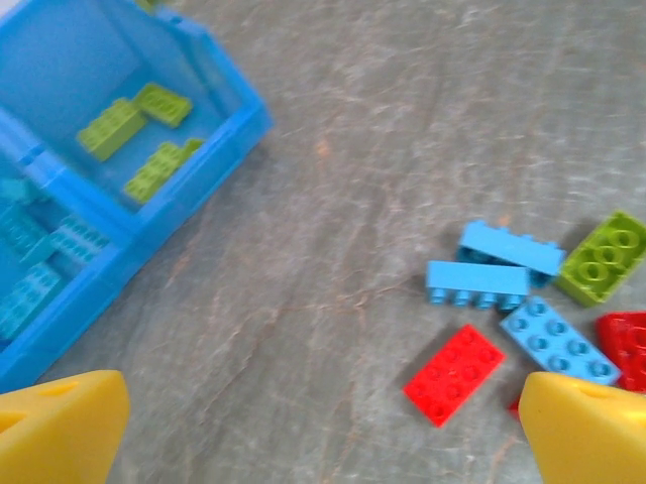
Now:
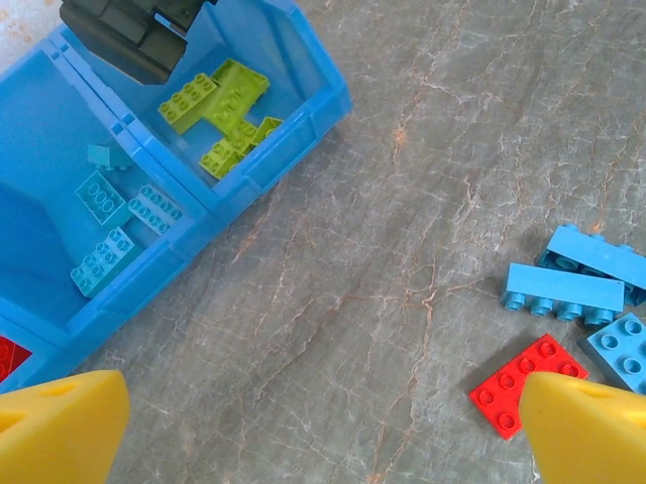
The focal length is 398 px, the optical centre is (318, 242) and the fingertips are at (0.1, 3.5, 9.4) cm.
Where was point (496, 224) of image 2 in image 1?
[416, 225]
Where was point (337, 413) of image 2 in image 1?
[281, 426]
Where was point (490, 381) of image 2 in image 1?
[421, 374]
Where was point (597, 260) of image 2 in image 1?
[503, 251]
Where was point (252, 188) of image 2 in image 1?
[179, 210]
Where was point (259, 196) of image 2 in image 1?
[188, 217]
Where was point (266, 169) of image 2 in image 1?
[192, 191]
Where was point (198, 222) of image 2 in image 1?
[124, 249]
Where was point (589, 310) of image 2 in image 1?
[501, 296]
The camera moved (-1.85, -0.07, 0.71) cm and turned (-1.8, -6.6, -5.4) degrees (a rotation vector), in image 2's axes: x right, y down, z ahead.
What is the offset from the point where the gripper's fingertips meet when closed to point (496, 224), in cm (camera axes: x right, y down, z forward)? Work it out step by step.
In image 1: (416, 225)
Lens distortion: small
With the camera's turn undone = (416, 225) rotated by (1.8, 6.6, 5.4) degrees = (468, 223)
Shift in x = 468 - 496 = -28 px
Pixels from centre = 468 - 318 = 150 px
Depth = (focal length × move right - pixels from centre × move ahead) / shift = (398 × (-1.85) - 150 × 0.71) / (-28) = (-736.3 - 106.5) / (-28) = -842.8 / (-28) = 30.1 cm
Right of the camera = (x - centre x) × depth / focal length = (496 - 318) × 30.1 / 398 = 13.5 cm
Down from the camera = (y - centre y) × depth / focal length = (224 - 242) × 30.1 / 398 = -1.4 cm
Offset = (right, down, depth) - fingertips = (13.5, -1.4, 30.1) - (0.1, 3.5, 9.4) = (13.4, -4.9, 20.7) cm
Between the fingers? no
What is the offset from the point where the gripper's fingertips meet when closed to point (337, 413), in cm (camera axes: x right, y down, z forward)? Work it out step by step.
In image 1: (281, 426)
Lens distortion: small
With the camera's turn undone = (281, 426) rotated by (1.8, 6.6, 5.4) degrees = (311, 408)
Shift in x = 311 - 337 = -26 px
Pixels from centre = 311 - 318 = -7 px
Depth = (focal length × move right - pixels from centre × move ahead) / shift = (398 × (-1.85) - (-7) × 0.71) / (-26) = (-736.3 - (-4.97)) / (-26) = -731.33 / (-26) = 28.1 cm
Right of the camera = (x - centre x) × depth / focal length = (337 - 318) × 28.1 / 398 = 1.3 cm
Down from the camera = (y - centre y) × depth / focal length = (413 - 242) × 28.1 / 398 = 12.1 cm
Offset = (right, down, depth) - fingertips = (1.3, 12.1, 28.1) - (0.1, 3.5, 9.4) = (1.2, 8.6, 18.7) cm
Between the fingers? no
